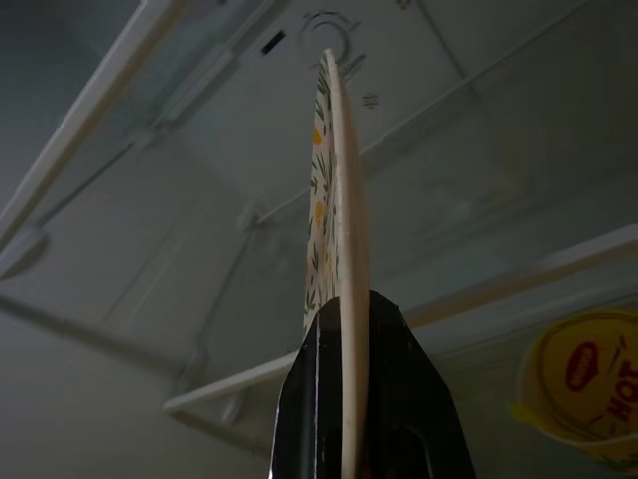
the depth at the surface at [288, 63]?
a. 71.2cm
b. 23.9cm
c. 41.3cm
c
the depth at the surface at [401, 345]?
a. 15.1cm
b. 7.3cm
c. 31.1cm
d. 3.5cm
b
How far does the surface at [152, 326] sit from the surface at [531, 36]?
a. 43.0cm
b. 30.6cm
a
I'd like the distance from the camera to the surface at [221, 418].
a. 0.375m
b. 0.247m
a
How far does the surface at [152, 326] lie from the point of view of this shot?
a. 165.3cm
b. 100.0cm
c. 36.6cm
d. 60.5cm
c
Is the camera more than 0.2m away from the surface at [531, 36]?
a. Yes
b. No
a
